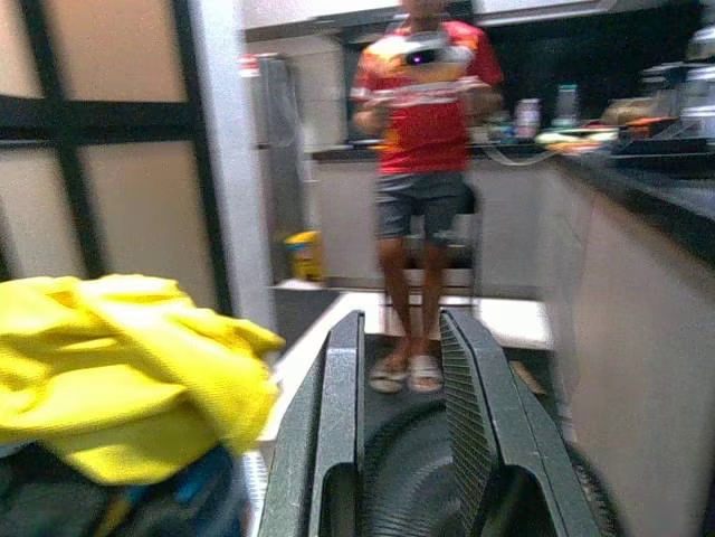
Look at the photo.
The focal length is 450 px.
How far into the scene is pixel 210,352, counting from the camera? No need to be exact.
Roughly 12 inches from the viewpoint.
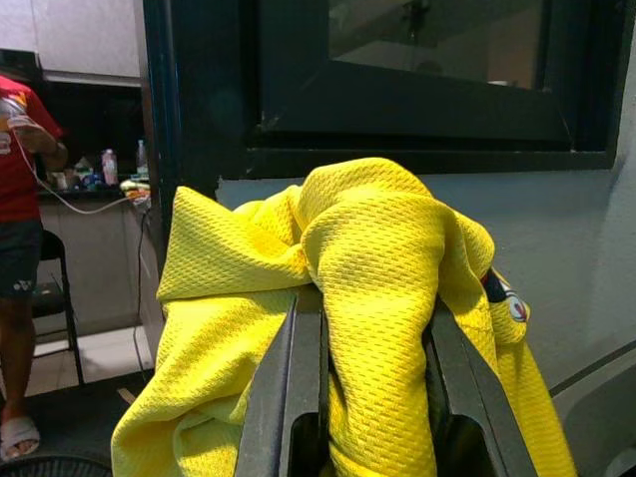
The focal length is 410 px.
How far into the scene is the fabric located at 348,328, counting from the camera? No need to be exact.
Roughly 3 inches from the viewpoint.
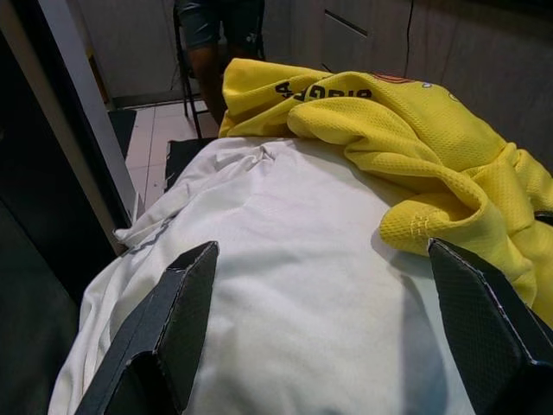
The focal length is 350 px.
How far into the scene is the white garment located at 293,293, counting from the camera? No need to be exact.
Roughly 5 inches from the viewpoint.
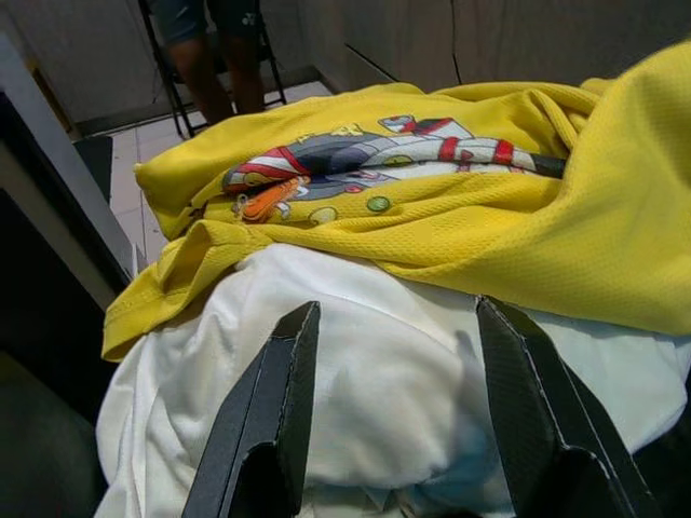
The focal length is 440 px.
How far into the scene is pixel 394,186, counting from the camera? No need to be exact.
Roughly 7 inches from the viewpoint.
